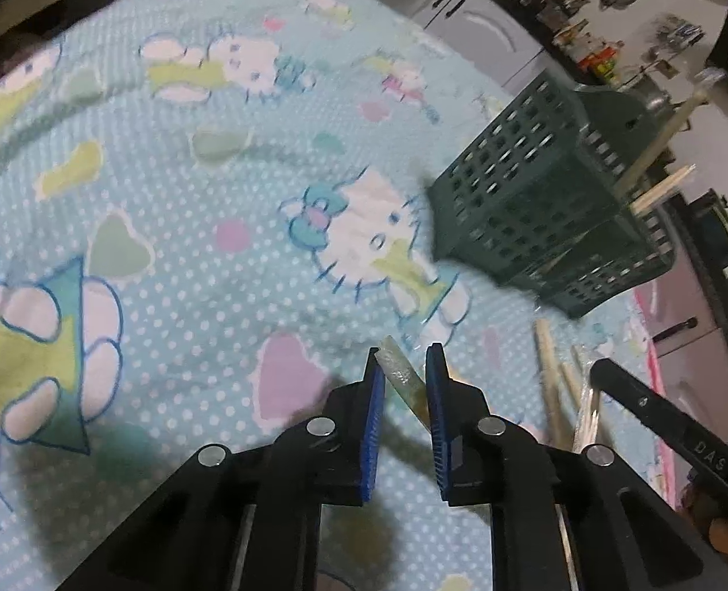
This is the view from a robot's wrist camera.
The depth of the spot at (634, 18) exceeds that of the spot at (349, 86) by thirty-one inches.
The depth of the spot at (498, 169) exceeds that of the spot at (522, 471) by five inches.
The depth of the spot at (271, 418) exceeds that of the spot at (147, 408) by one inch.
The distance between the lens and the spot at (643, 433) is eleven inches.
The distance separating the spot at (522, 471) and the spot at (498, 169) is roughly seven inches.
